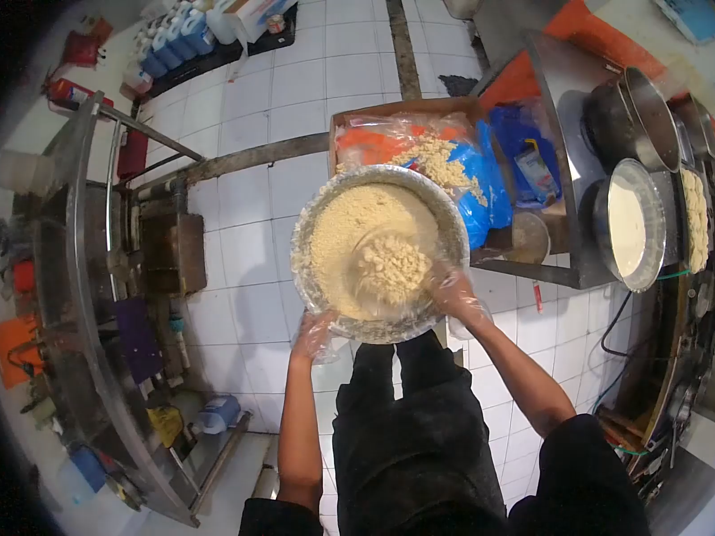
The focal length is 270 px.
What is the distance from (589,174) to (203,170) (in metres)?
1.730

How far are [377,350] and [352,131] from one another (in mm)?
819

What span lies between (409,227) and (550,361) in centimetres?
149.3

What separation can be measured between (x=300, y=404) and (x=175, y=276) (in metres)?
1.070

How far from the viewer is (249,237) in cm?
129.9

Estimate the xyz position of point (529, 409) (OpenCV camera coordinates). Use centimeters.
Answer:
(26.0, 22.3, 32.0)

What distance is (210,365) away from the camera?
4.435ft

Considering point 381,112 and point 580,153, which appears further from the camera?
point 381,112

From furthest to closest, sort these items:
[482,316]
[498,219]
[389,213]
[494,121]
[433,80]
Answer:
[433,80] > [494,121] > [498,219] > [389,213] > [482,316]

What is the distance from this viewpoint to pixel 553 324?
1316 mm

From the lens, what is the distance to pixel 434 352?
2.867ft

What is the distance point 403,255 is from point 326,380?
44.24 inches

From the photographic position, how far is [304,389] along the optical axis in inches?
18.20

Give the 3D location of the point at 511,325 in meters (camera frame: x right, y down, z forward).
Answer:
(0.832, 0.320, 1.306)

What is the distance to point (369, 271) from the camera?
1.637ft

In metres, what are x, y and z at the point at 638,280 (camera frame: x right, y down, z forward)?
(0.588, 0.026, 0.346)

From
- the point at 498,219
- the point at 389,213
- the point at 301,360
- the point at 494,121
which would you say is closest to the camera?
the point at 301,360

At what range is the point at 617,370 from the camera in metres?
1.389

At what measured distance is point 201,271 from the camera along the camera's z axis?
1.294 metres

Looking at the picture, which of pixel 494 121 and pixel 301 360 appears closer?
pixel 301 360

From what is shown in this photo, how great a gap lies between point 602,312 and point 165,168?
2987mm

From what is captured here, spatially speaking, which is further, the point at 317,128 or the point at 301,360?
the point at 317,128

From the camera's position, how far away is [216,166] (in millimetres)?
1337
